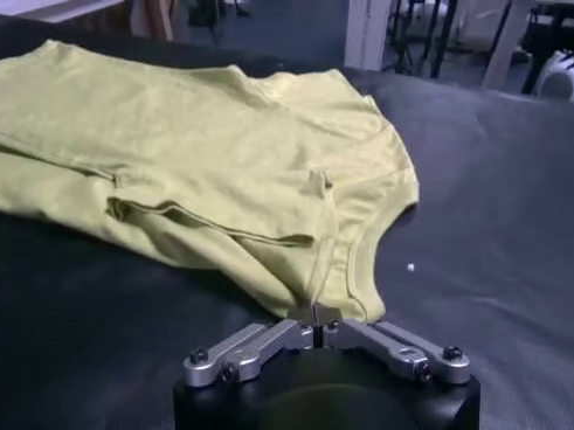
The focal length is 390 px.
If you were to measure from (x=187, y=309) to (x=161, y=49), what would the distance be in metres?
0.51

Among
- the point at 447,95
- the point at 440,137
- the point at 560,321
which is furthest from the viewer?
the point at 447,95

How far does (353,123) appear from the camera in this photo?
1.436 feet

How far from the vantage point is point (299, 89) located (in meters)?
0.51

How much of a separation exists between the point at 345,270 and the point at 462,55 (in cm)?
338.1

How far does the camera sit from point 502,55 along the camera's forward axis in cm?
128.3

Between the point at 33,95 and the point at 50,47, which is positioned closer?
the point at 33,95

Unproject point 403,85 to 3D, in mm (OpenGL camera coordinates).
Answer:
(164, 180, -537)

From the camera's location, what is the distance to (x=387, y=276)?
0.896 ft

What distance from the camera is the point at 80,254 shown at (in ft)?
0.93

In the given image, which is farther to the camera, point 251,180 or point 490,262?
point 251,180

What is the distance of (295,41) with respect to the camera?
3274mm

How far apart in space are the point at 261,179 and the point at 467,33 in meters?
3.42

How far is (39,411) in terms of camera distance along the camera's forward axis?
0.20 metres

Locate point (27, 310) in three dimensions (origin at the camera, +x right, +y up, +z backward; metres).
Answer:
(-0.166, -0.061, -0.246)

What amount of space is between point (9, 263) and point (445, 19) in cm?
230.0

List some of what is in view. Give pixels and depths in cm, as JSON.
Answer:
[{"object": "shirt", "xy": [175, 164], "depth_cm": 36.6}]

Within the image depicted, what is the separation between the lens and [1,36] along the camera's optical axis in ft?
2.12
